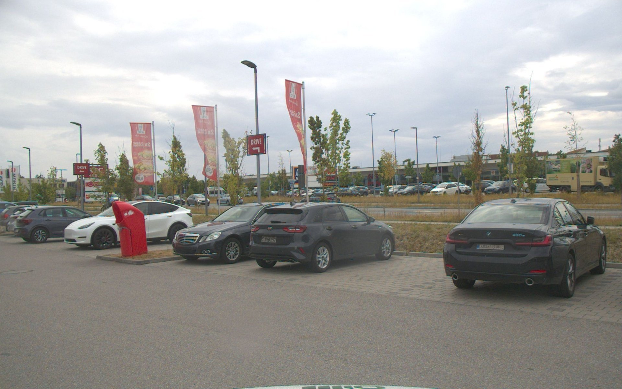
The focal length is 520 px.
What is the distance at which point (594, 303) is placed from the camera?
7.34 m

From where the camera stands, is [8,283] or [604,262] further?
[8,283]

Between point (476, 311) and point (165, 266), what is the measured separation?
27.9 ft

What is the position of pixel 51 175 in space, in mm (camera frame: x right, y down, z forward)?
(-32006, -1869, 63250)

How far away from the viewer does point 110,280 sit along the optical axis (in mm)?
10913

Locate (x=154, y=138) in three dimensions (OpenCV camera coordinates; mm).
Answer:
(-10785, -3357, 34835)

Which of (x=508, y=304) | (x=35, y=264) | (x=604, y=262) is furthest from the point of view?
(x=35, y=264)

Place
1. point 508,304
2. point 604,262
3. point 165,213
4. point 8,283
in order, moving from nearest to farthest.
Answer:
point 508,304 → point 604,262 → point 8,283 → point 165,213

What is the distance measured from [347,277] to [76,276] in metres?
6.07

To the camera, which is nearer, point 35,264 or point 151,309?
point 151,309

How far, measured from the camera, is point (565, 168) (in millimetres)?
51909

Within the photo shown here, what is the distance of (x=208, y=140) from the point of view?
28.8 metres

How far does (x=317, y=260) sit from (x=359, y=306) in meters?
3.45

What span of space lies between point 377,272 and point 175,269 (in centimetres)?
479

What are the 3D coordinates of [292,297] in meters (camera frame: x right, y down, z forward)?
(-0.39, 1.63, 8.45)

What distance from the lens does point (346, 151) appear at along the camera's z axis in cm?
2033

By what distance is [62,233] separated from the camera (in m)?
22.0

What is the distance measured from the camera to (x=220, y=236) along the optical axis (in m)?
12.9

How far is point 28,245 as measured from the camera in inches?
830

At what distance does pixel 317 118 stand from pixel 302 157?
36.7ft

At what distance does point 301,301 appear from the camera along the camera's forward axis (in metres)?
8.07

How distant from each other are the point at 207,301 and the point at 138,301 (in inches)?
47.6
